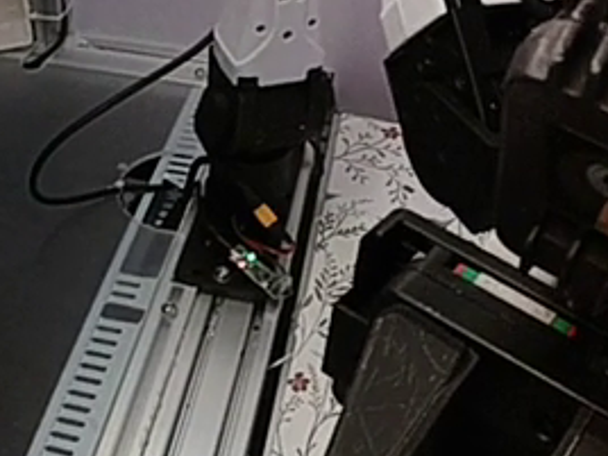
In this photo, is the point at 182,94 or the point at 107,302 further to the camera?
the point at 182,94

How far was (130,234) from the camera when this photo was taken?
583mm

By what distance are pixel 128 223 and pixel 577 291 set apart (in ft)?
1.641

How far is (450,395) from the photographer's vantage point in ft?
0.464

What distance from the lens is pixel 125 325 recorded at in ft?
1.702

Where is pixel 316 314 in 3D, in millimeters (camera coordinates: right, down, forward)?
(9, 61, 547)

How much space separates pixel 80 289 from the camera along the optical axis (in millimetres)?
536

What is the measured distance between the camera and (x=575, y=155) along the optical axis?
4.00 inches

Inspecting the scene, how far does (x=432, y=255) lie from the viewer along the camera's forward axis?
166mm

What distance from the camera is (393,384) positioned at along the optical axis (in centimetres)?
14.4

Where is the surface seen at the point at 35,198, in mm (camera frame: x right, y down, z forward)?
(-216, -23, 597)

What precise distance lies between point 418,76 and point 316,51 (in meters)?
0.223

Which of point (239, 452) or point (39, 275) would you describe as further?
point (39, 275)

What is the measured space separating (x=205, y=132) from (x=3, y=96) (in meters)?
0.275

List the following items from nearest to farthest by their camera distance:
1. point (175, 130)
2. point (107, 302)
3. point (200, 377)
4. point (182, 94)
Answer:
1. point (200, 377)
2. point (107, 302)
3. point (175, 130)
4. point (182, 94)

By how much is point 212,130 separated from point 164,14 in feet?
0.927

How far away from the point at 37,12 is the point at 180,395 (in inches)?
18.27

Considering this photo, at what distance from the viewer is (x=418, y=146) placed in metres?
0.273

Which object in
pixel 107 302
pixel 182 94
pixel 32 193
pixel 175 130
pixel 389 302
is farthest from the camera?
pixel 182 94

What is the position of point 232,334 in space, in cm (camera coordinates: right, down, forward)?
(-4.8, 7.3, 52.4)

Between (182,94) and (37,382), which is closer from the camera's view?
(37,382)

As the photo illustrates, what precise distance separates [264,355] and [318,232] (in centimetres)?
13.0

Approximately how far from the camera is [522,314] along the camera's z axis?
156mm
